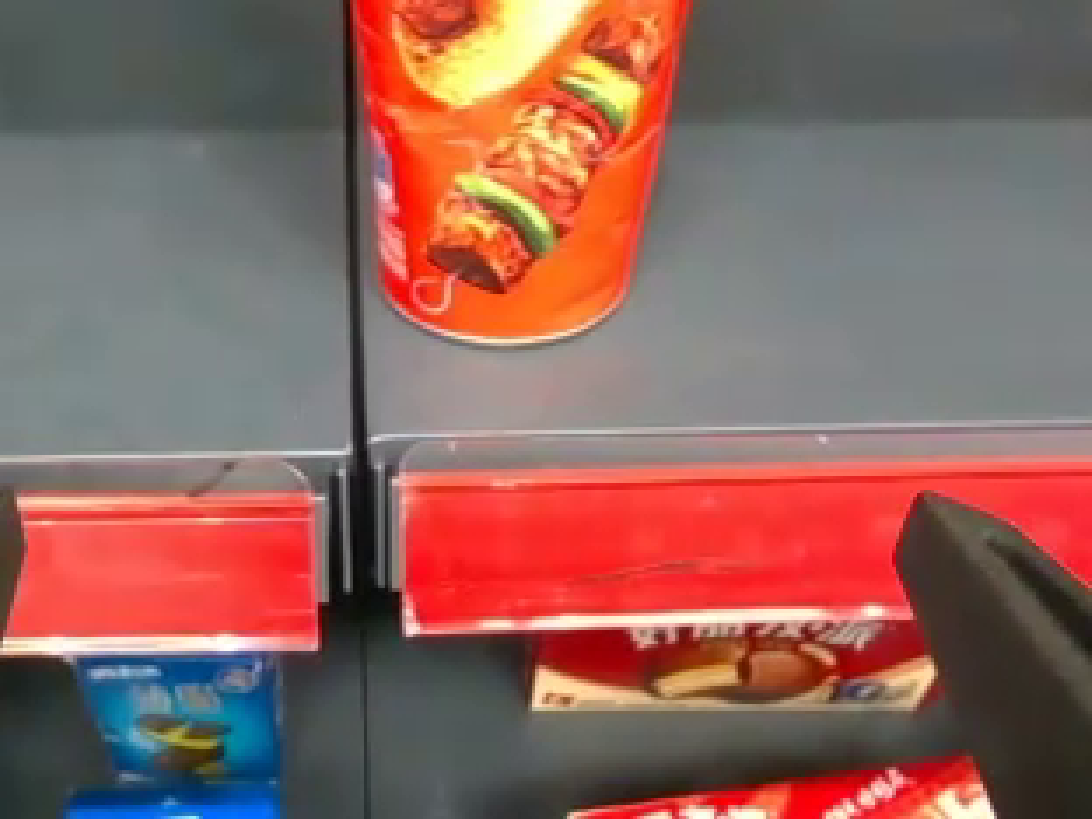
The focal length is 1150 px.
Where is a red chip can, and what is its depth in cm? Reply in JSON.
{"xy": [519, 22], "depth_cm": 23.2}
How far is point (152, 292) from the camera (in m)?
0.317
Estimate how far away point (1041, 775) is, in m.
0.098
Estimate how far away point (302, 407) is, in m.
0.288
